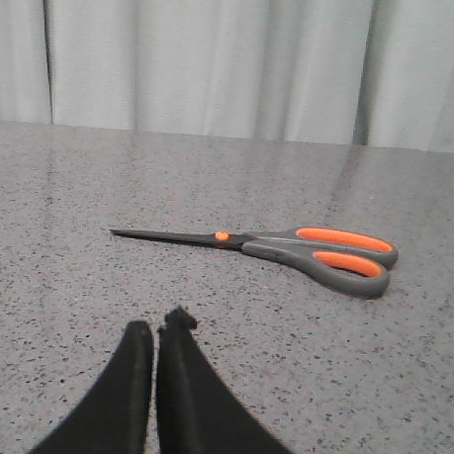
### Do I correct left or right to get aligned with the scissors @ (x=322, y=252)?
right

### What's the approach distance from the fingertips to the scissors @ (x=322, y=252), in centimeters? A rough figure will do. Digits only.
21

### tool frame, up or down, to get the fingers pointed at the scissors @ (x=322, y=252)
down

